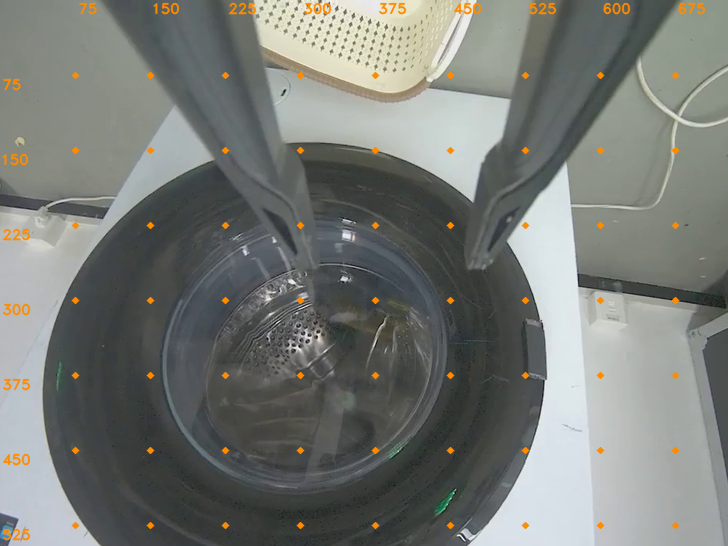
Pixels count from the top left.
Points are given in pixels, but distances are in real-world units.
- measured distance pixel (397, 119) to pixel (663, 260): 89 cm
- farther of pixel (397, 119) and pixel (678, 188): pixel (678, 188)
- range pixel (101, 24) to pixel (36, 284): 78 cm
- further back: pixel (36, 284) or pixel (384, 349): pixel (36, 284)
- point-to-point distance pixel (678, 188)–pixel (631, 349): 47 cm
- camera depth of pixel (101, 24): 66 cm
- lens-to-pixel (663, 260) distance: 96 cm
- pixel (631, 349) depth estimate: 98 cm
